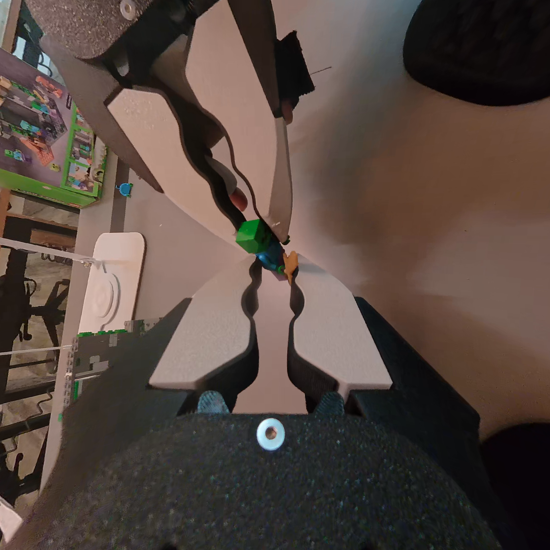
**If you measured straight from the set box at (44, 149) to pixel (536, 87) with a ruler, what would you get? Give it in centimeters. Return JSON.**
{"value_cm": 61.5}

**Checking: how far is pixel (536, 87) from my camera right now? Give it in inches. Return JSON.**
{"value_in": 5.5}

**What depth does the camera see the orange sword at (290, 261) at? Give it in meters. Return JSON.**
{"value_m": 0.119}

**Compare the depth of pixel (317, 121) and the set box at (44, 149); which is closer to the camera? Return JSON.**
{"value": "pixel (317, 121)"}

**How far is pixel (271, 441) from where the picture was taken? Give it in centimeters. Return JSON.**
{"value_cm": 5.2}

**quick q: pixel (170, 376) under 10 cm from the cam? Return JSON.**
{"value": true}

